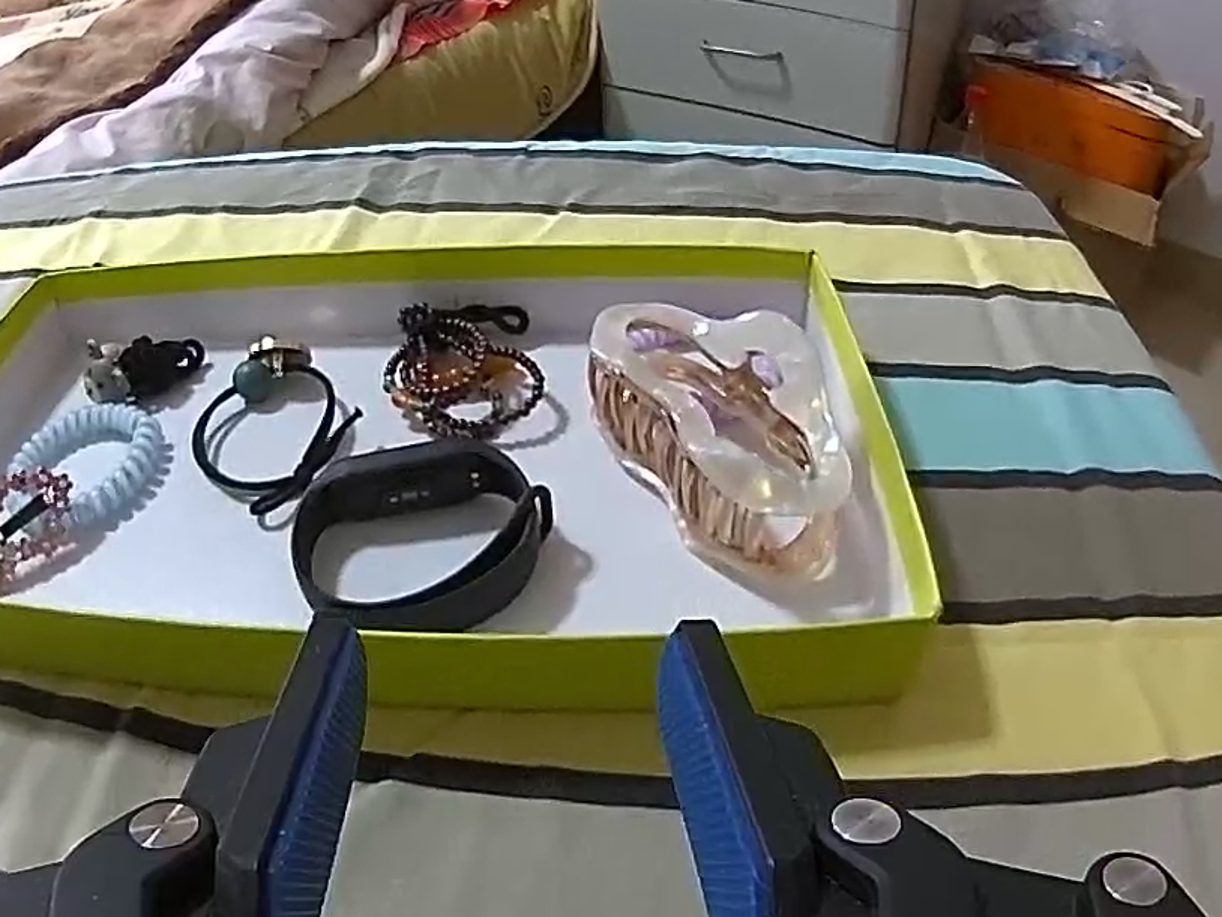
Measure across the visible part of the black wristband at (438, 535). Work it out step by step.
True span ≈ 6.6 cm
Edges: (291, 535), (547, 535)
Span in pixels = 547 - 291 = 256 px
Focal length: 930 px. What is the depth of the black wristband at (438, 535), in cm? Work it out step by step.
Distance = focal length · true span / span in pixels = 930 · 6.6 / 256 = 24.0 cm
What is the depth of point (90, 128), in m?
0.67
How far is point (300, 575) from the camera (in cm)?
22.4
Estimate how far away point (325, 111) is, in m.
0.84
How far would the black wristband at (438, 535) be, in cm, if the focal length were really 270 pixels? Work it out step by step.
Distance = focal length · true span / span in pixels = 270 · 6.6 / 256 = 7.0 cm
